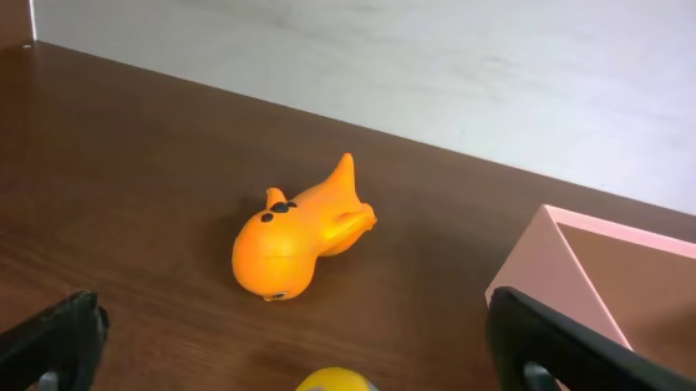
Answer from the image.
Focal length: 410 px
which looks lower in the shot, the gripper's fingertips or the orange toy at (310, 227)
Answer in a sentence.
In the shot, the gripper's fingertips appear lower than the orange toy at (310, 227).
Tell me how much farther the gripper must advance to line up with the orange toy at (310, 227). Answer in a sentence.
The gripper's remaining advance to be level with the orange toy at (310, 227) is 7.1 inches.
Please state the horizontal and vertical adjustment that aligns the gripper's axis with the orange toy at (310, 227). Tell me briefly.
Shift 0.3 inches right and 3.9 inches down.
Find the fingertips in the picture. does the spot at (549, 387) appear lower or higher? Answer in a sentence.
In the picture, the spot at (549, 387) appears lower than the fingertips.
